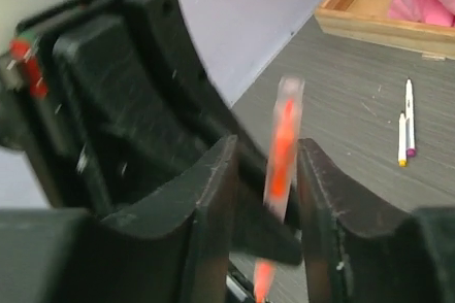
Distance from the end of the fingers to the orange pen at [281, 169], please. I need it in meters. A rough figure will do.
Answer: 0.01 m
